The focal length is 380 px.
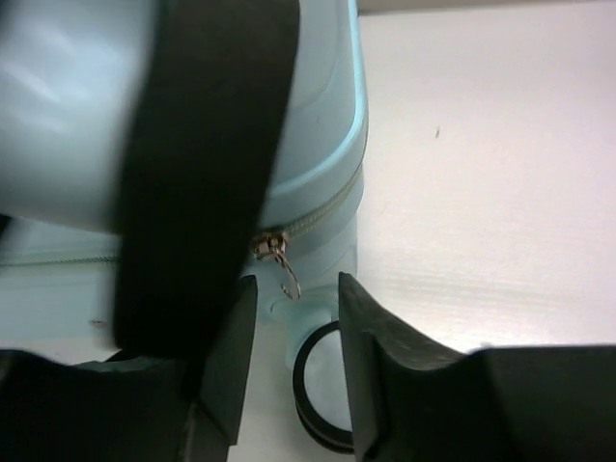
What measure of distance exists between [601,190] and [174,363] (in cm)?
30.4

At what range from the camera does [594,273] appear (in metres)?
0.23

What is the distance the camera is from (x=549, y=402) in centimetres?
3.0

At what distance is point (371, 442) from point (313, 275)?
0.383 feet

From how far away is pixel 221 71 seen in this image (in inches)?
3.94

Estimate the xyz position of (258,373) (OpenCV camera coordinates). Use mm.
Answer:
(-29, 83, 221)

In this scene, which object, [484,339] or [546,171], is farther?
[546,171]

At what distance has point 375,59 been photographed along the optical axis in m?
0.40

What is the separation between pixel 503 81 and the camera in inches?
13.68

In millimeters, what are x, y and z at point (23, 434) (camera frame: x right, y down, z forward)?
(-26, 19, 34)

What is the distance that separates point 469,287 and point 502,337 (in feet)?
0.11

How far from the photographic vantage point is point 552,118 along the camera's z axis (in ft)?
1.02

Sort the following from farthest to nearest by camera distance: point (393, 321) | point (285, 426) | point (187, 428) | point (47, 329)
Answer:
point (47, 329), point (285, 426), point (393, 321), point (187, 428)

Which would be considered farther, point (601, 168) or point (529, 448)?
point (601, 168)

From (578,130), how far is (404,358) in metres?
0.32

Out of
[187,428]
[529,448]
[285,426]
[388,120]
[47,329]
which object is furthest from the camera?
[388,120]

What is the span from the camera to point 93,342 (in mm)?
246

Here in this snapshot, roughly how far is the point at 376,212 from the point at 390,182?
0.03 metres

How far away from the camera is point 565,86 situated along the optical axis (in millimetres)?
332

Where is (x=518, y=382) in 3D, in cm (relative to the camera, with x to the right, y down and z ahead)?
(1.8, 1.3, 3.1)

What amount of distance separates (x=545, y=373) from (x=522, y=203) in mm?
269

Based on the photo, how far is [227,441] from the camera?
96mm

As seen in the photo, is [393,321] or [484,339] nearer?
[393,321]
